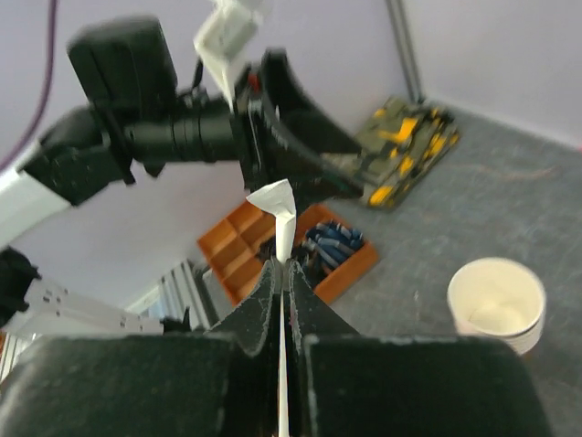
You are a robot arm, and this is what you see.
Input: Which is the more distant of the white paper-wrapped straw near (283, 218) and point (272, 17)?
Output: point (272, 17)
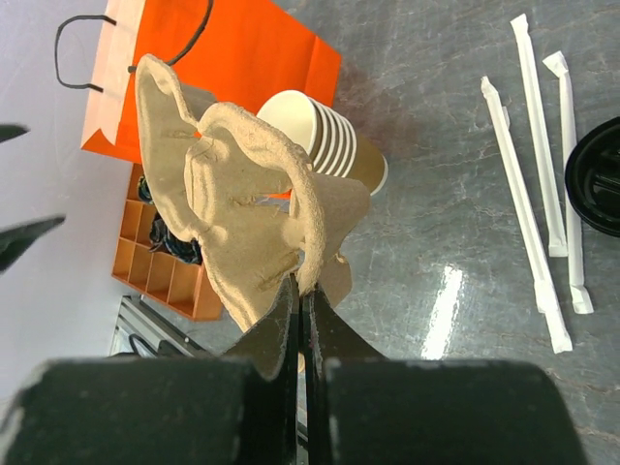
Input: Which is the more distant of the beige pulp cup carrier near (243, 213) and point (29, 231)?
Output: point (29, 231)
